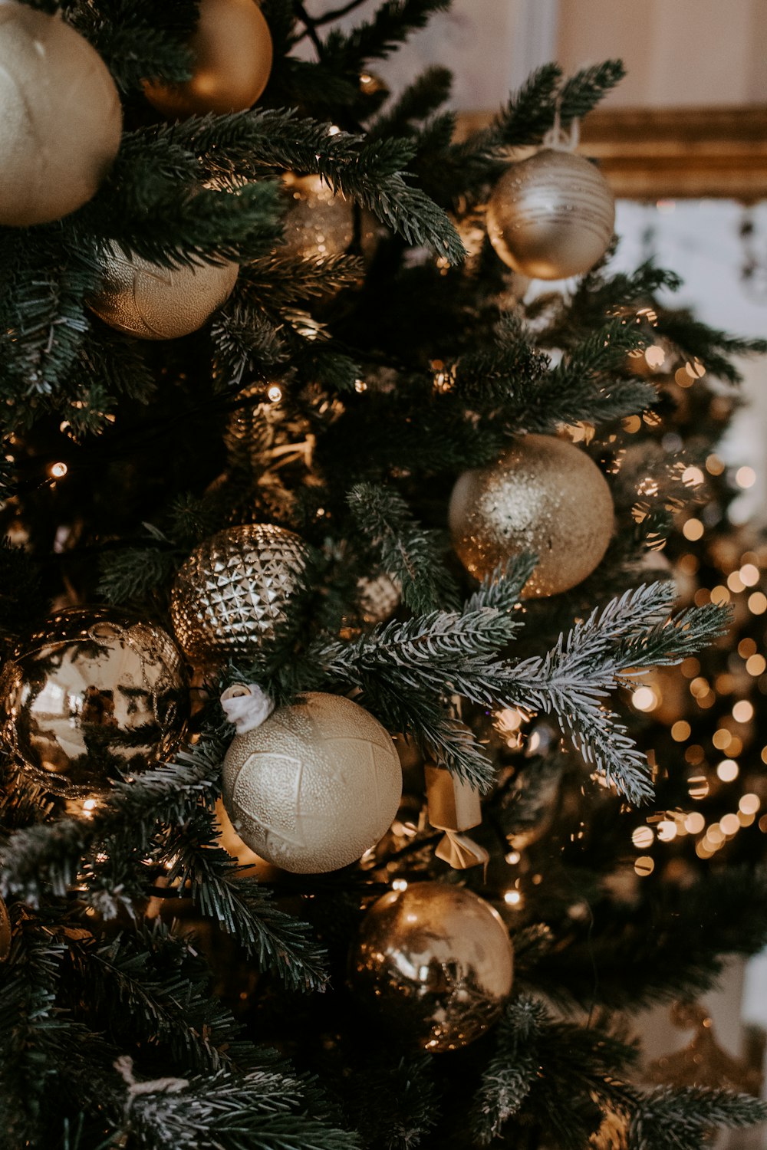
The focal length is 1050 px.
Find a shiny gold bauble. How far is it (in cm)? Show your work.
Location: (313, 784)
Edges: (241, 837), (384, 729)
Apparent size = sqrt((384 - 241)**2 + (837 - 729)**2) = 179 px
Real size ~ 7.8 cm
Distance from the camera = focal length * real size / apparent size = 1050 * 7.8 / 179 = 45.8 cm
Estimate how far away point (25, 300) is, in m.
0.447
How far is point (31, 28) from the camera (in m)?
0.410
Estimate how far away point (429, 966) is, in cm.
58.6
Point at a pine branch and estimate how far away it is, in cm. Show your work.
Location: (403, 547)
Edges: (359, 483), (444, 605)
Apparent size = sqrt((444 - 359)**2 + (605 - 483)**2) = 149 px
Real size ~ 7.8 cm
Distance from the camera = focal length * real size / apparent size = 1050 * 7.8 / 149 = 55.0 cm
